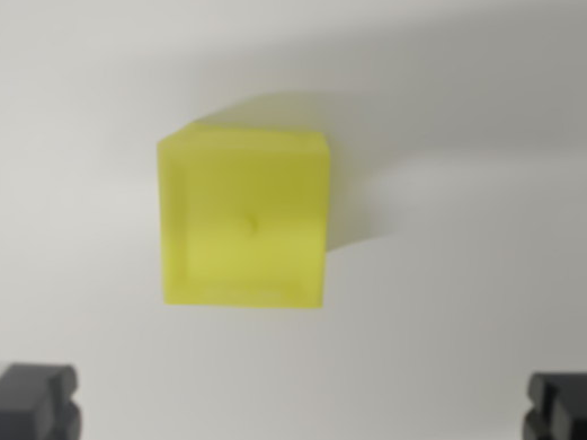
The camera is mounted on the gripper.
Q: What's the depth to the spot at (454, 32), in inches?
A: Roughly 8.5 in
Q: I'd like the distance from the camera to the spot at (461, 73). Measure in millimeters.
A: Roughly 221 mm
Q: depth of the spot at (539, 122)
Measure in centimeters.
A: Roughly 22.6 cm
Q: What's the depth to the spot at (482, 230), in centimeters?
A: Roughly 23.8 cm
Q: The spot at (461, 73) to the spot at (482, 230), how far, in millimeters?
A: Roughly 65 mm
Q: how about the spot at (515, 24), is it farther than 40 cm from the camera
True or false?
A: False
